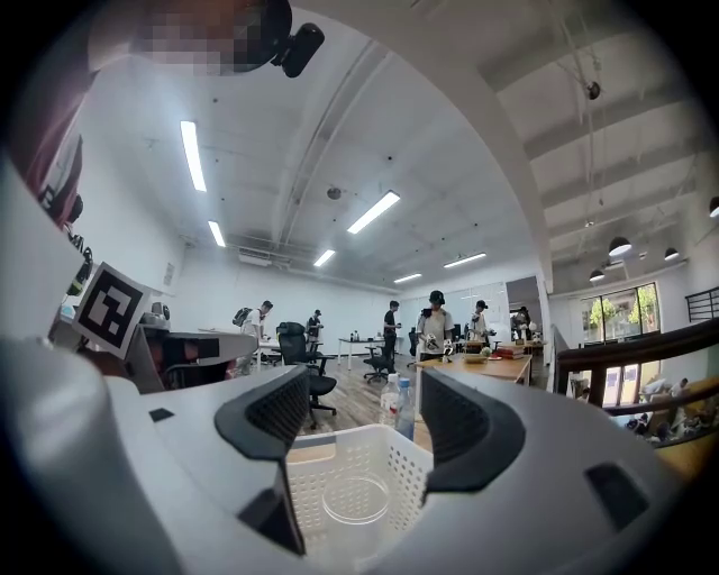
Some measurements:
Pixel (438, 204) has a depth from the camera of 3.41 m.
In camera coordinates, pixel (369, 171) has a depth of 2.65 m.
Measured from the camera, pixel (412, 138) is 2.00 m away.
